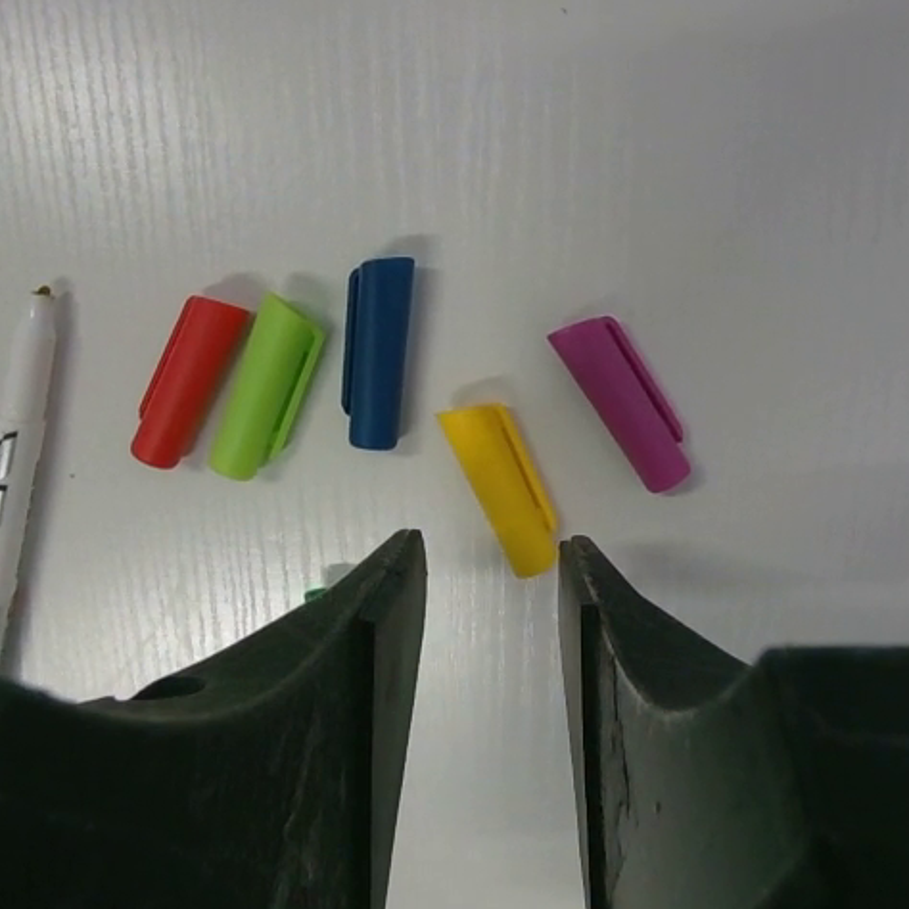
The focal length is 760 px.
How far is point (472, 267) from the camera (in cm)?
16.5
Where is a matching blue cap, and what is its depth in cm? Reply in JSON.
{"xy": [380, 282], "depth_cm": 15.9}
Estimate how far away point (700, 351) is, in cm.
16.6
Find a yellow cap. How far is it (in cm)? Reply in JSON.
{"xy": [482, 432], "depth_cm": 16.7}
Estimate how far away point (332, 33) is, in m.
0.158
